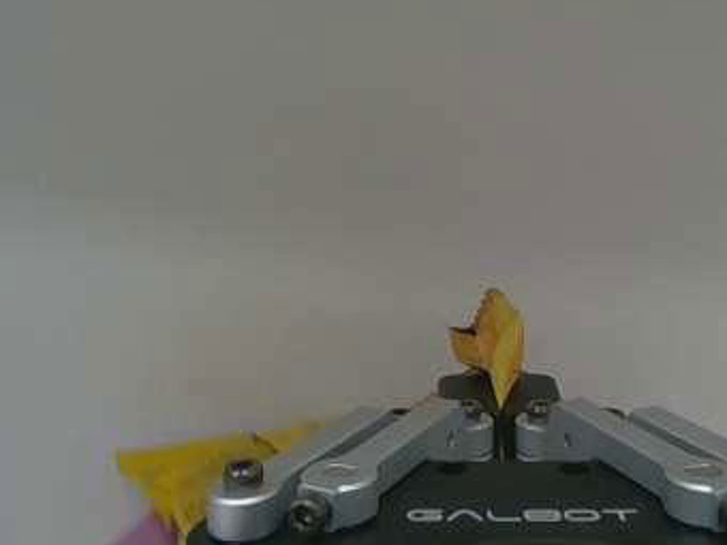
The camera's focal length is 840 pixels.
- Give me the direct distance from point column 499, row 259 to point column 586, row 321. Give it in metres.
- Around 0.052 meters.
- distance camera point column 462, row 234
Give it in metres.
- Around 0.348 meters.
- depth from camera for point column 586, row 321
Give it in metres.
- Around 0.369 meters.
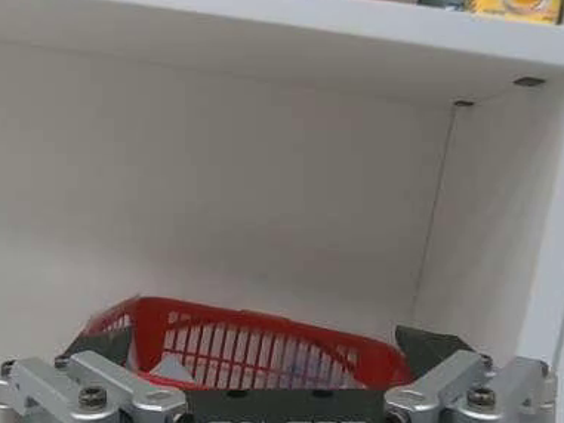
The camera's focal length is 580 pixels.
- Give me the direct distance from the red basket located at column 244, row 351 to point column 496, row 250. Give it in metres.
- Around 0.264 meters.
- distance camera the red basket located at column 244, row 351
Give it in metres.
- Around 0.530 meters.
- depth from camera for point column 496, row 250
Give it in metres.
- Around 0.347 meters.
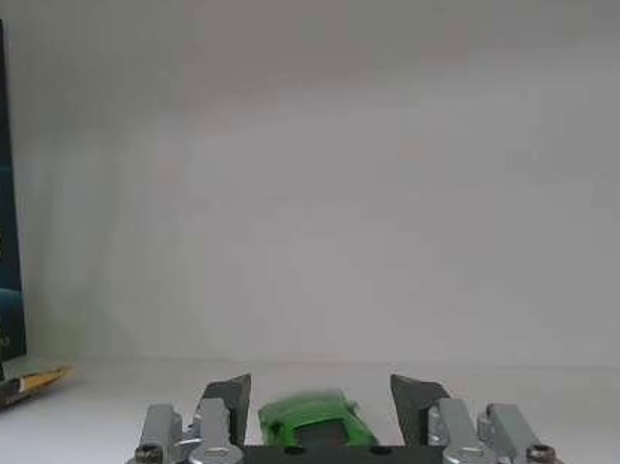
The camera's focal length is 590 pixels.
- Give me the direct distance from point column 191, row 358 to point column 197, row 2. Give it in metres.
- Around 0.232 meters.
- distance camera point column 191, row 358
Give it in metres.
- Around 0.394 meters.
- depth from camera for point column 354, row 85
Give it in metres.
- Around 0.336 meters.
